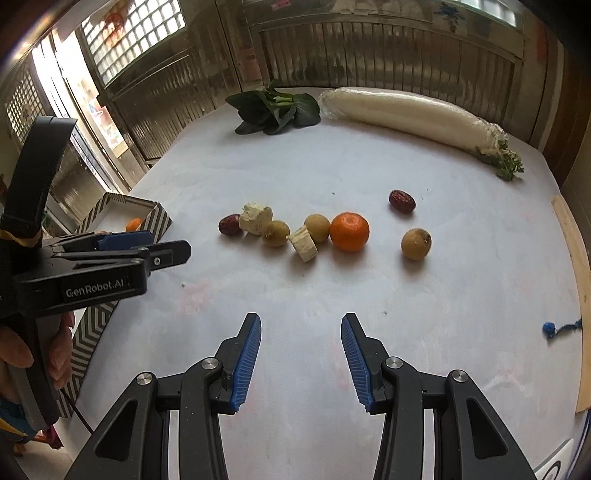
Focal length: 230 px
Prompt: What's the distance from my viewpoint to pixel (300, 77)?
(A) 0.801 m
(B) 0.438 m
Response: (B)

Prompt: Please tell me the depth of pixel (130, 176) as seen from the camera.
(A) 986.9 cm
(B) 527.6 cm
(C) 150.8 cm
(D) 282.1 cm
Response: (C)

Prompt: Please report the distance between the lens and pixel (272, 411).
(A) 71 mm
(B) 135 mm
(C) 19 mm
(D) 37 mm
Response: (B)

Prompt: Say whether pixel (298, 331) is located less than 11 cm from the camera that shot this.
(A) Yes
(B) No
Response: (B)

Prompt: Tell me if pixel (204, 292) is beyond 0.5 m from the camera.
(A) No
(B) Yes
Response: (A)

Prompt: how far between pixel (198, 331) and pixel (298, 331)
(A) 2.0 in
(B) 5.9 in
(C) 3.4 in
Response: (C)

